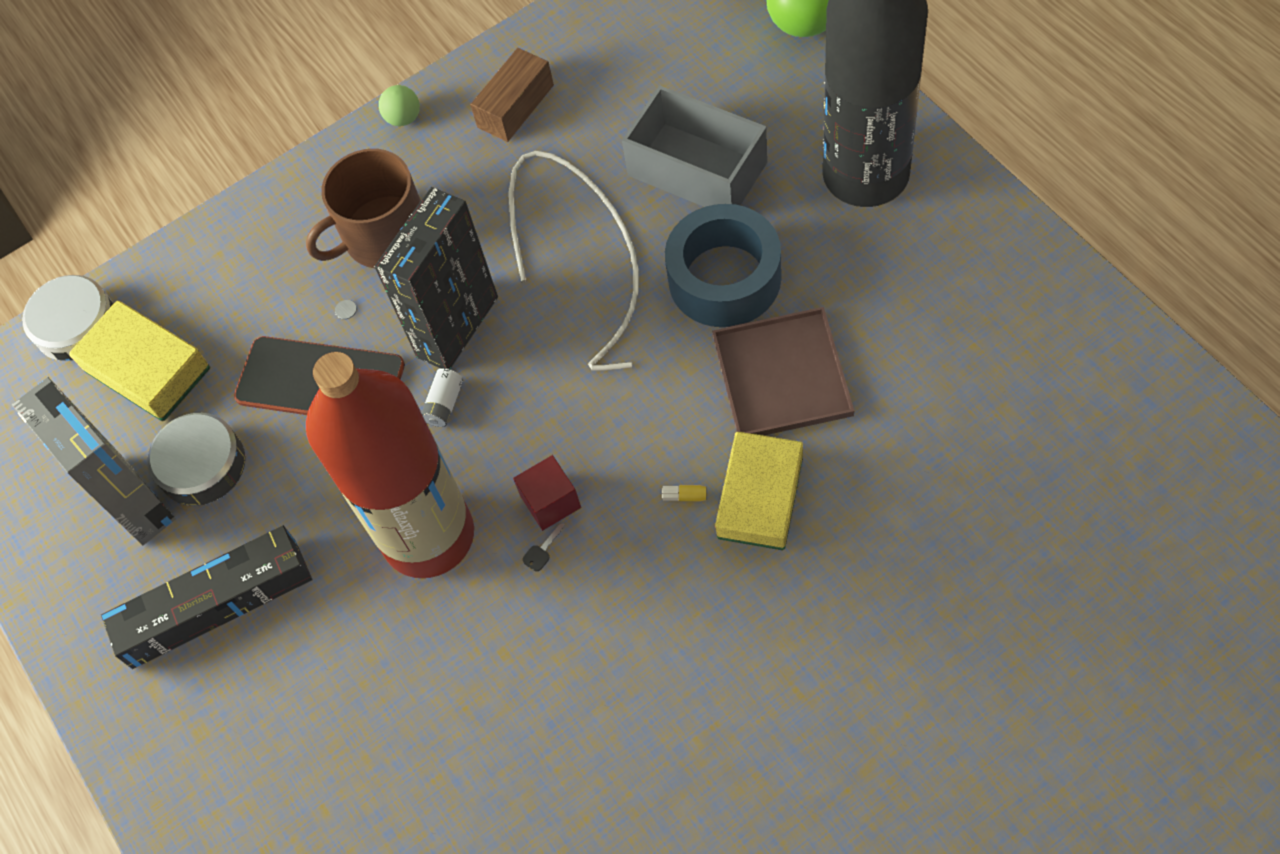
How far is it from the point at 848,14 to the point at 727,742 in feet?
2.06

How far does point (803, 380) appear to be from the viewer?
1.39 m

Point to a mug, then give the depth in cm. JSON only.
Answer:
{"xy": [365, 197], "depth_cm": 152.5}

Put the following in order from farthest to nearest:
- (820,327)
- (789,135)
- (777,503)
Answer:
(789,135) > (820,327) > (777,503)

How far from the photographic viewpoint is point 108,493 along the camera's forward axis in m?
1.29

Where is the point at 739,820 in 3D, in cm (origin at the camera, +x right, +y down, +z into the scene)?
(8.2, 32.4, 121.7)

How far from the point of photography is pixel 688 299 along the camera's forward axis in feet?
4.62

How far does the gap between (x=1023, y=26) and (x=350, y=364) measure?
1864 mm

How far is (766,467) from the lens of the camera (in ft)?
4.35

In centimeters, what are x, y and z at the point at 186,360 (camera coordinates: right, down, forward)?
(-43.8, -6.4, 142.7)

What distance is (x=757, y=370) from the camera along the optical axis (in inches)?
55.19

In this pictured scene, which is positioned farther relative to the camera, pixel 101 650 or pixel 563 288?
pixel 563 288

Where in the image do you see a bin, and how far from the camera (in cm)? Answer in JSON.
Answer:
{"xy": [695, 149], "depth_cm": 152.6}

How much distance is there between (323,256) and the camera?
1.47 meters

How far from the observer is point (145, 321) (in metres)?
1.45

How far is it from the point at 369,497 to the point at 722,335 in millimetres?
408

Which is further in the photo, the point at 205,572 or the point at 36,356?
the point at 36,356

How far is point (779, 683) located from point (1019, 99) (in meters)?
1.57

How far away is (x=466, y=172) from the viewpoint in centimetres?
154.4
